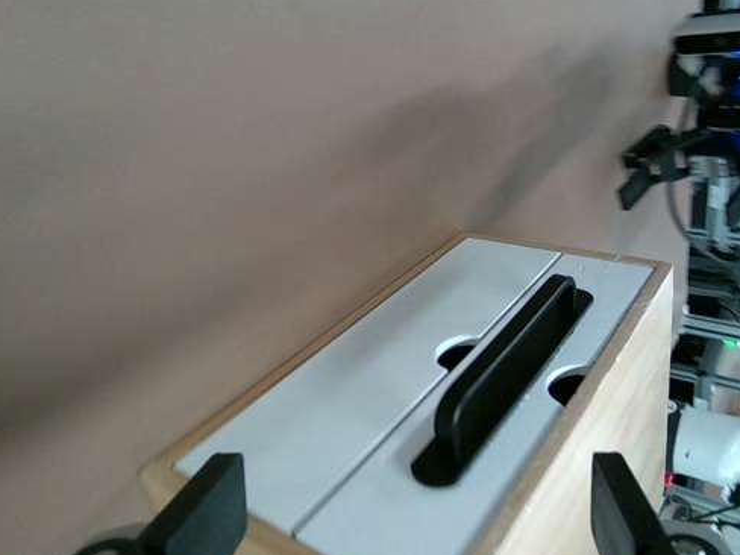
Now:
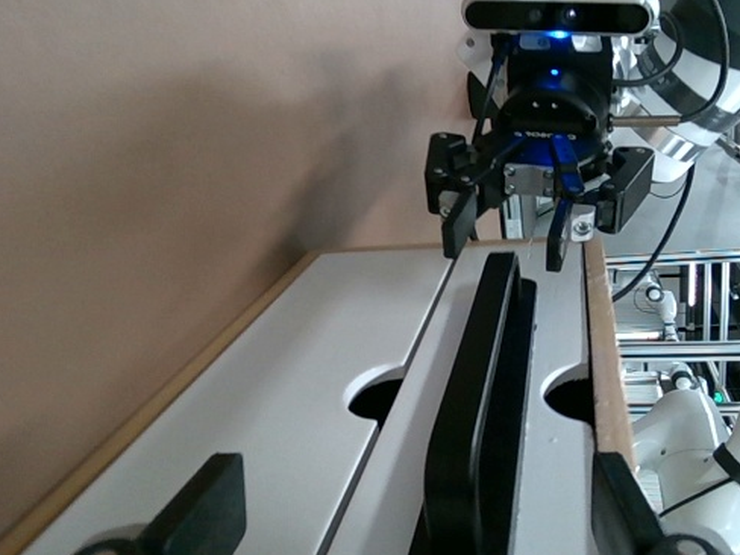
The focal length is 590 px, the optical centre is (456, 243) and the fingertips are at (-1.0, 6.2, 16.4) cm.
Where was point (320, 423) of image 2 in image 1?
[414, 365]
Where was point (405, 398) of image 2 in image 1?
[466, 360]
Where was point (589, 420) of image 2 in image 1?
[564, 403]
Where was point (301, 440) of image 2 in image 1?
[400, 372]
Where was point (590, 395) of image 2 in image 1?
[579, 386]
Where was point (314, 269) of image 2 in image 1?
[457, 250]
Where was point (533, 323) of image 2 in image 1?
[571, 329]
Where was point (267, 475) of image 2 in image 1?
[375, 390]
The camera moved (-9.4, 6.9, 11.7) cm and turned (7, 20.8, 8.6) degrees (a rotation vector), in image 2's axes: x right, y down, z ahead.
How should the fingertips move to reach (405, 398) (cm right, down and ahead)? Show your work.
In image 1: (466, 360)
Lens distortion: small
With the camera's turn undone = (466, 360) rotated by (-7, -20.8, -8.6) degrees = (266, 461)
Disparity in x = 266 − 405 = -139 px
Pixels from centre = 266 − 456 = -190 px
Depth = (focal length × move right − pixels from centre × move ahead) ÷ disparity = (590 × (-9.4) − (-190) × 11.7) ÷ (-139) = (-5546 − (-2223)) ÷ (-139) = -3323 ÷ (-139) = 23.9 cm
Right of the camera = (x − centre x) × depth ÷ focal length = (405 − 456) × 23.9 ÷ 590 = -2.1 cm
Down from the camera = (y − centre y) × depth ÷ focal length = (398 − 243) × 23.9 ÷ 590 = 6.3 cm
From the fingertips = (right, down, depth) − fingertips = (-2.1, 6.3, 23.9) − (-1.0, 6.2, 16.4) = (-1.1, 0.1, 7.5) cm
Between the fingers? no
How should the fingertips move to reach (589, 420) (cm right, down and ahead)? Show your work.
In image 1: (564, 403)
Lens distortion: small
With the camera's turn undone = (564, 403) rotated by (-7, -20.8, -8.6) degrees = (377, 480)
Disparity in x = 377 − 589 = -212 px
Pixels from centre = 377 − 456 = -79 px
Depth = (focal length × move right − pixels from centre × move ahead) ÷ disparity = (590 × (-9.4) − (-79) × 11.7) ÷ (-212) = (-5546 − (-924.3)) ÷ (-212) = -4621.7 ÷ (-212) = 21.8 cm
Right of the camera = (x − centre x) × depth ÷ focal length = (589 − 456) × 21.8 ÷ 590 = 4.9 cm
Down from the camera = (y − centre y) × depth ÷ focal length = (420 − 243) × 21.8 ÷ 590 = 6.5 cm
From the fingertips = (right, down, depth) − fingertips = (4.9, 6.5, 21.8) − (-1.0, 6.2, 16.4) = (5.9, 0.3, 5.4) cm
Between the fingers? no
